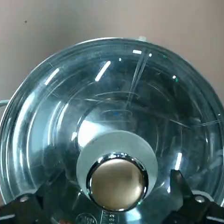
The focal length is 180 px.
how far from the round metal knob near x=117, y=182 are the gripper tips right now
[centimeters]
3.0 centimeters

